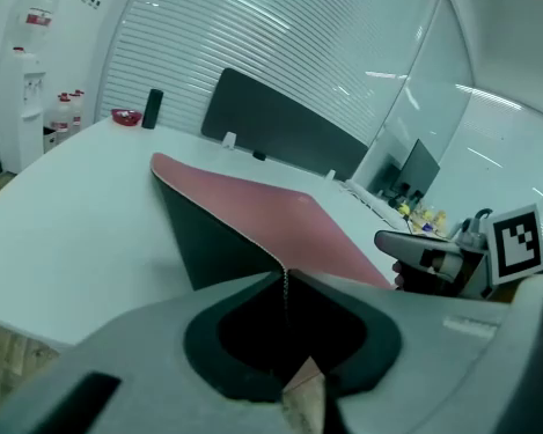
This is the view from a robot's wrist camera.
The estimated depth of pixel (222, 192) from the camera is 336 millimeters.
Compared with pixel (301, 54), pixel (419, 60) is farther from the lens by 101 millimeters.
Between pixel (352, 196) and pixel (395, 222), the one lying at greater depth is pixel (352, 196).
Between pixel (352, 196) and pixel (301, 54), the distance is 654 millimeters.
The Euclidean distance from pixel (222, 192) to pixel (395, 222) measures 694 millimeters.
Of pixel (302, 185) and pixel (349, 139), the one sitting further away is pixel (349, 139).
